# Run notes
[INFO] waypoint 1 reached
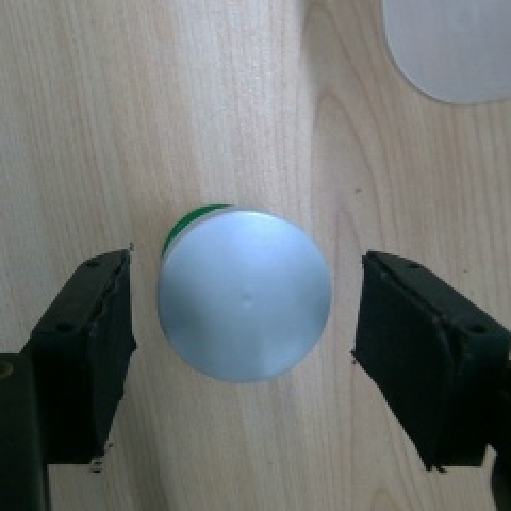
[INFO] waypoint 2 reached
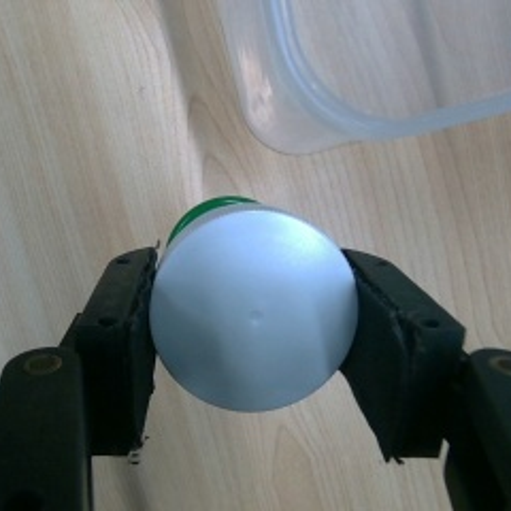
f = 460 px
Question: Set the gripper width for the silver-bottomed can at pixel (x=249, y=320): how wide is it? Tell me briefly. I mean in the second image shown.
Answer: Approximately 4.0 cm.

